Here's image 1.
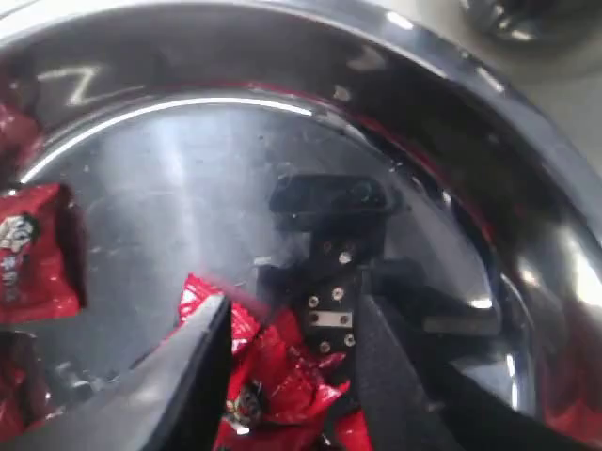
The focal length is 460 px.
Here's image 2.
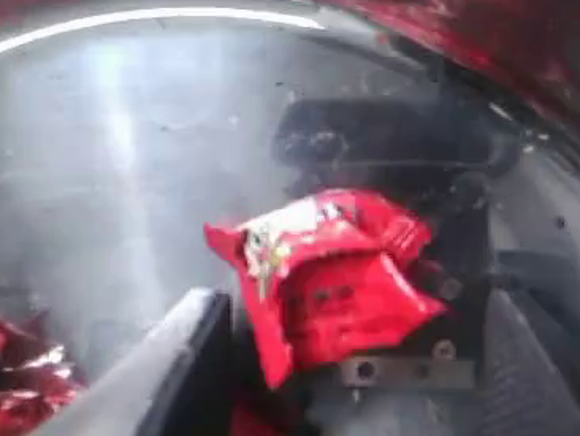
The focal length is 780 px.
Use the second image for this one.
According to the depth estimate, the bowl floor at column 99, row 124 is 13.3 centimeters from the camera.
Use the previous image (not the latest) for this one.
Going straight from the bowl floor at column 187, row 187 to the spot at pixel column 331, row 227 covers 4.7 centimeters.
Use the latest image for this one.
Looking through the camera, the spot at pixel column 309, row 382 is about 12.9 centimeters away.
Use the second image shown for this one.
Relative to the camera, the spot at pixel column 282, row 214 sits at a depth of 12.2 centimeters.
